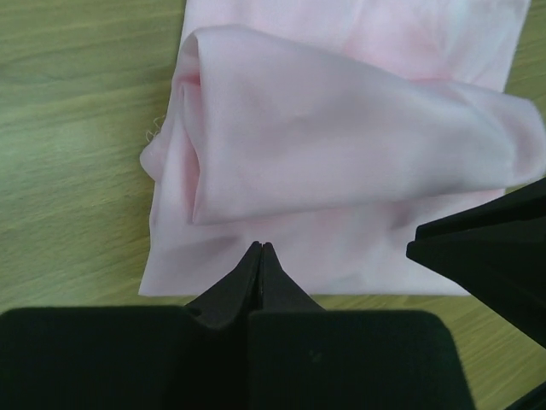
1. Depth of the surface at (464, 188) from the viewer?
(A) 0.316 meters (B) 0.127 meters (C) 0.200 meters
C
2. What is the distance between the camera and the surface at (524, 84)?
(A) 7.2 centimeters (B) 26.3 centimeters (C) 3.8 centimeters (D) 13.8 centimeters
B
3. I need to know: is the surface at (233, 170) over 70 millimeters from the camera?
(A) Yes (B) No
A
